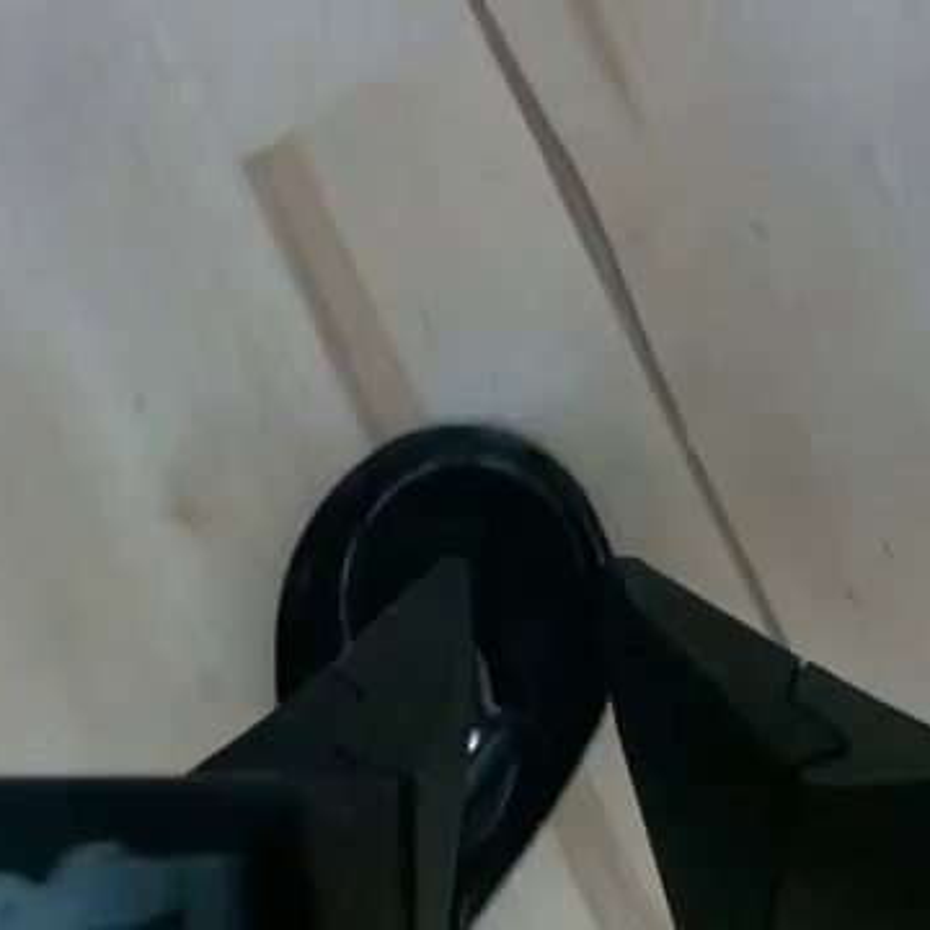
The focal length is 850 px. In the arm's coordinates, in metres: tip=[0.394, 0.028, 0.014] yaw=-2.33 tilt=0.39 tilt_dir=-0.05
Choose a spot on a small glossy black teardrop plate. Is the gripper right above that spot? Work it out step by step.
Small glossy black teardrop plate: pixel (538, 574)
Going straight down, the gripper lands at: (576, 578)
Error right in the picture ~ -0.006 m
Error up in the picture ~ 0.000 m
Picture right, in the arm's axes = (cos(yaw), sin(yaw)) = (cos(-2.33), sin(-2.33)) = (-0.688, -0.725)
Picture up, in the arm's axes = (-sin(yaw), cos(yaw)) = (0.725, -0.688)
Move = error right * picture right + error up * picture up = -0.006 * (-0.688, -0.725) + 0.000 * (0.725, -0.688) = (0.004, 0.004) m
Target = tip + move = (0.394, 0.028) + (0.004, 0.004) = (0.398, 0.032) m
Distance to move = sqrt(0.004**2 + 0.004**2) = 0.006 m
Lined up (within 0.02 m)? 0.006 < 0.02, so yes
